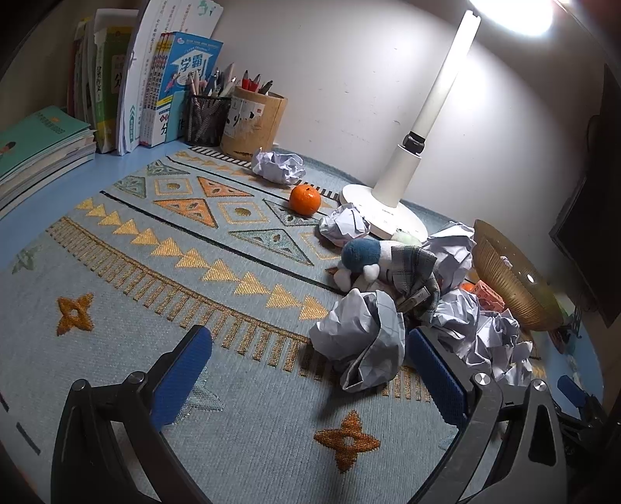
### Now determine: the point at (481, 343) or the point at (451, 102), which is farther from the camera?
The point at (451, 102).

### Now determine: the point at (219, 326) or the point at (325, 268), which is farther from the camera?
The point at (325, 268).

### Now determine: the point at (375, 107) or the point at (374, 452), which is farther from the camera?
The point at (375, 107).

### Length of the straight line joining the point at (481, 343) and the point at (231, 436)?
19.7 centimeters.

